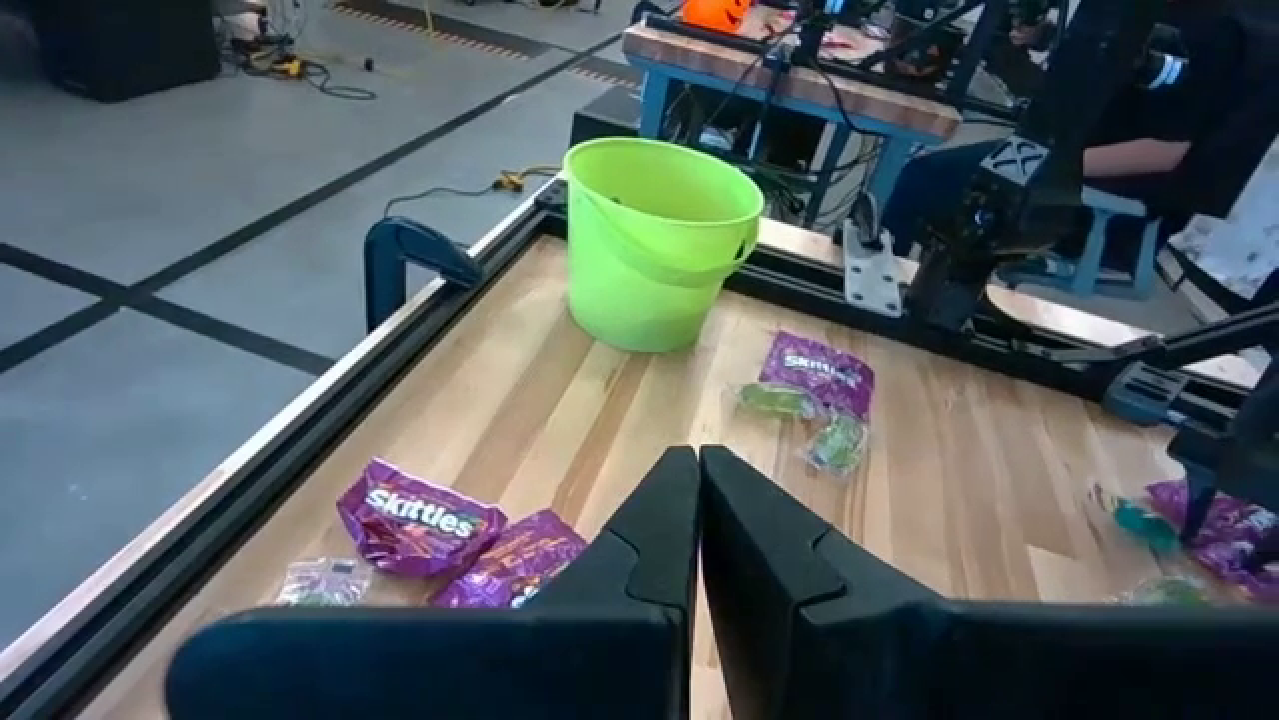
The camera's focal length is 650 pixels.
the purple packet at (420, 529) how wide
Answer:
7cm, roughly.
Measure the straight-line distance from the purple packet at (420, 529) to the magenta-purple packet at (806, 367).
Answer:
Close to 31cm.
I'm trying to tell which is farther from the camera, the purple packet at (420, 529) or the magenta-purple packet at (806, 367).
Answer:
Looks like the magenta-purple packet.
